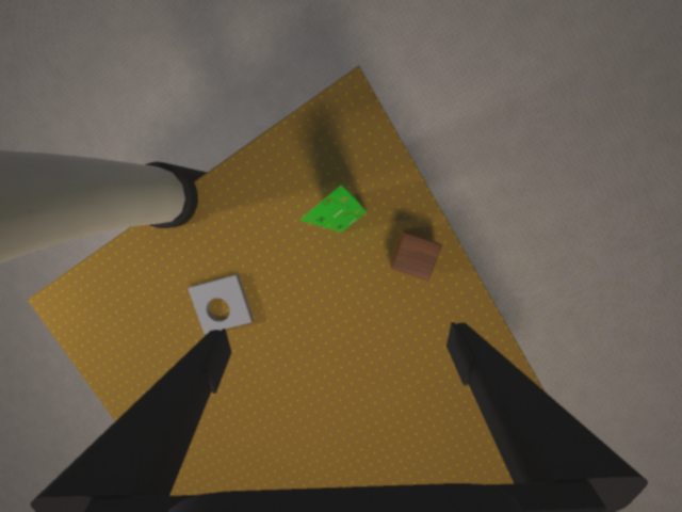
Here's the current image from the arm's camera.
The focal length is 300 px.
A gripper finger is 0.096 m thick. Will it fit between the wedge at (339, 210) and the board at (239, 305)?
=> Yes
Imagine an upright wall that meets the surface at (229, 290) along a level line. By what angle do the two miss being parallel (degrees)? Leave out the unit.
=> 90
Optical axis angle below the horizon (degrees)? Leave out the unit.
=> 80
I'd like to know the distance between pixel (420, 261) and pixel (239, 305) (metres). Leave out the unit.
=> 0.261
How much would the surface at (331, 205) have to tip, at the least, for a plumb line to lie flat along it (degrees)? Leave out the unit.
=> 10
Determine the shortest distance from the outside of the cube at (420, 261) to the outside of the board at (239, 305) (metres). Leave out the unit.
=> 0.213
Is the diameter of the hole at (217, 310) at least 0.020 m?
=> Yes
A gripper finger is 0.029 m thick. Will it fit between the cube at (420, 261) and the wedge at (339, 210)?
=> Yes
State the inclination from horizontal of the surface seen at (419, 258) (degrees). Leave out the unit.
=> 0
